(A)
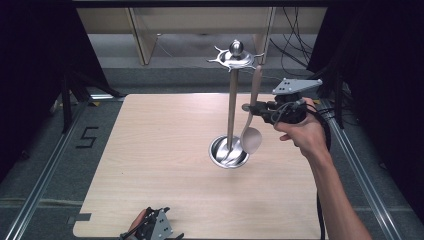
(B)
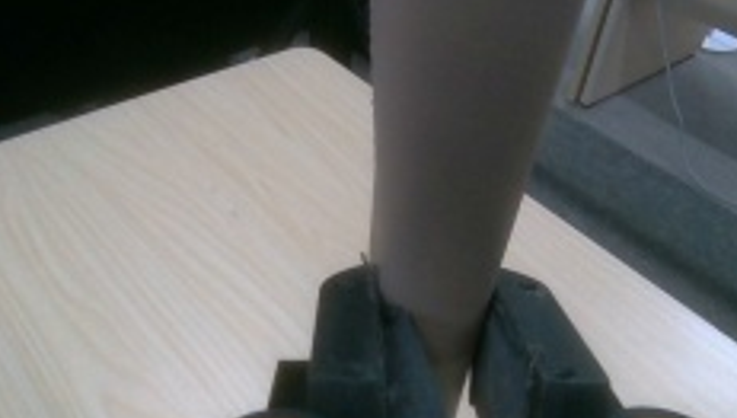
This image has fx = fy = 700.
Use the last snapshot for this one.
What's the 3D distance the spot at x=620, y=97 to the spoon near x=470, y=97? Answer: about 2.168 meters
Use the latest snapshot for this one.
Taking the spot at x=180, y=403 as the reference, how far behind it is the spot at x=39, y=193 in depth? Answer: about 0.129 meters
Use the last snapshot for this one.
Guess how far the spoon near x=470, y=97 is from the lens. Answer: about 0.070 meters
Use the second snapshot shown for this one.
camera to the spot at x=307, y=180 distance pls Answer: about 0.567 meters
